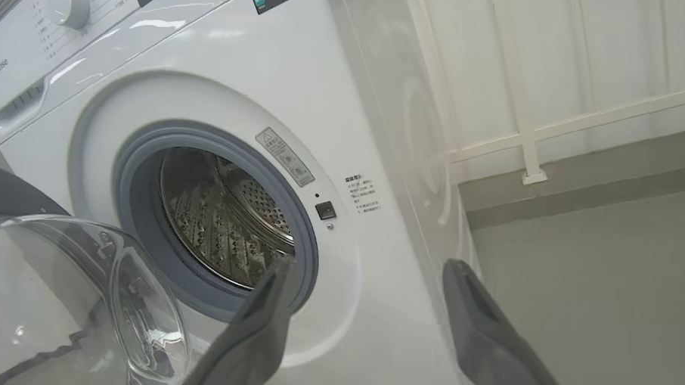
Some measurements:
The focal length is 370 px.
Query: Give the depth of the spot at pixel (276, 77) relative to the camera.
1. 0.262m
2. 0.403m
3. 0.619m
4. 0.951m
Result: 2
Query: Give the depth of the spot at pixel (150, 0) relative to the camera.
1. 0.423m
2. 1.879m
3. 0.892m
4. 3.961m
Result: 1
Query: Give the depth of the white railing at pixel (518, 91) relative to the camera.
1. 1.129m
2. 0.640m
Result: 1
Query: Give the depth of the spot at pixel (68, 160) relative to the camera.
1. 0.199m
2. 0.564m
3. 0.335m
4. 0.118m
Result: 2
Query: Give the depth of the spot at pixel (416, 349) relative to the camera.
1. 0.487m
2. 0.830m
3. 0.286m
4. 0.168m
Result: 1
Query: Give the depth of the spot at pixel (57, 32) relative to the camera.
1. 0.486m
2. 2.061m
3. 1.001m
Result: 1
